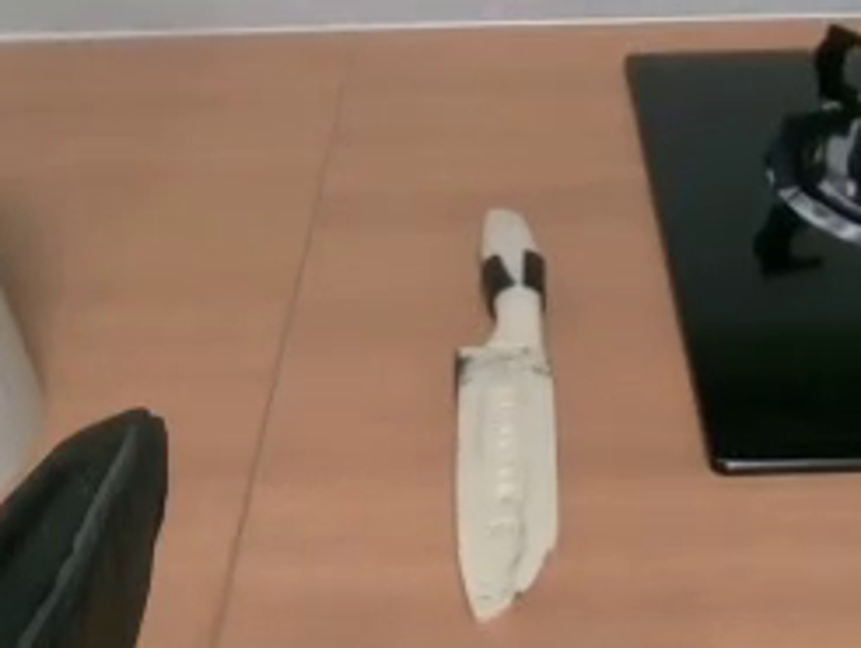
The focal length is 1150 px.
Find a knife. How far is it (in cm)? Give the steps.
Location: (509, 432)
Opposite edges: (460, 415), (551, 415)
Size in pixels = 551 − 460 = 91 px
True size ≈ 3.8 cm
Depth = focal length × true size ÷ size in pixels = 1150 × 3.8 ÷ 91 = 48.0 cm
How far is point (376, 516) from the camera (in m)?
0.457
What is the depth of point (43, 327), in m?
0.549
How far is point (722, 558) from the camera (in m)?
0.441
